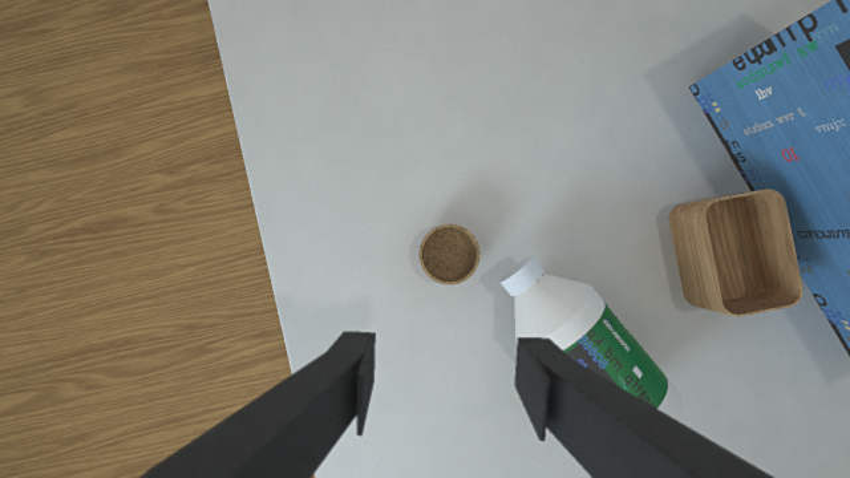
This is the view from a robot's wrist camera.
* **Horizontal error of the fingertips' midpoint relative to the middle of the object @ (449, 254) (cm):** 2.6
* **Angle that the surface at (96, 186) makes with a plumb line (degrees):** 90
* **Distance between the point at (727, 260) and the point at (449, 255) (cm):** 21.7
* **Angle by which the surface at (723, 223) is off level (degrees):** 0
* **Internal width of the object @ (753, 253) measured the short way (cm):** 5.3
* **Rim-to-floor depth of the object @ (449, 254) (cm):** 1.9
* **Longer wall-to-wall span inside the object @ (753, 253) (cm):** 7.9
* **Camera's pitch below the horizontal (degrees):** 88
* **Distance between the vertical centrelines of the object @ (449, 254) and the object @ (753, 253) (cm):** 20.7
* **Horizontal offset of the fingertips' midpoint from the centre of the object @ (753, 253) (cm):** 21.5
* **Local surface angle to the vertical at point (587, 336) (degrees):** 81
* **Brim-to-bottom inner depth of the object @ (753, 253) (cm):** 4.5
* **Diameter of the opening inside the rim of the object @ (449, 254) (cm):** 4.1
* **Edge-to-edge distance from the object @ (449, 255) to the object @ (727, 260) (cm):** 15.3
